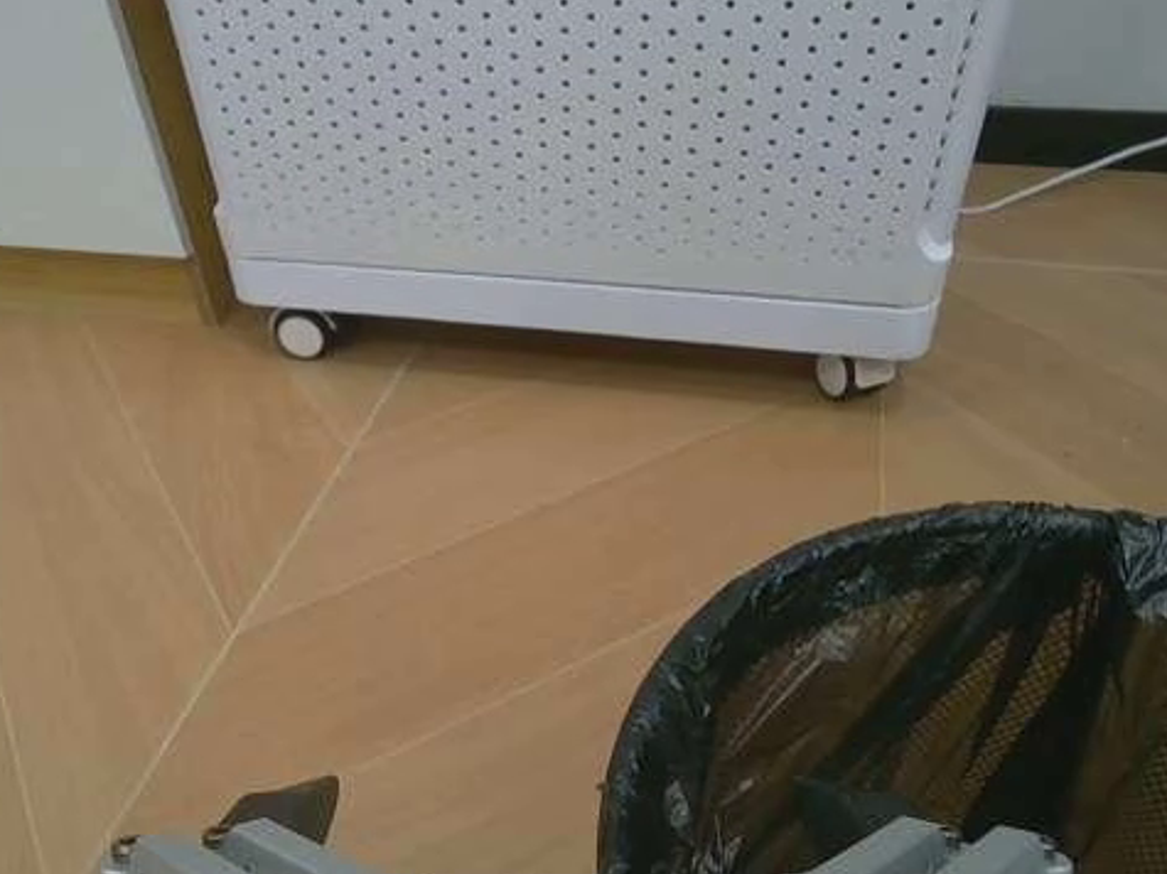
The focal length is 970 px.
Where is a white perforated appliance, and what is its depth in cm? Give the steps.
Position in the image: (701, 155)
Edges: (212, 165), (966, 165)
Size in the image = 966 − 212 = 754 px
True size ≈ 54.2 cm
Distance from the camera = focal length × true size / size in the image = 970 × 54.2 / 754 = 69.7 cm
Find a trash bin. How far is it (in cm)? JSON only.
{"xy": [1079, 676], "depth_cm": 30.7}
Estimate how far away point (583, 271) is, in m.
0.725
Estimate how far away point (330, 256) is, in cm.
77.2
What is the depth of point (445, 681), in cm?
59.5
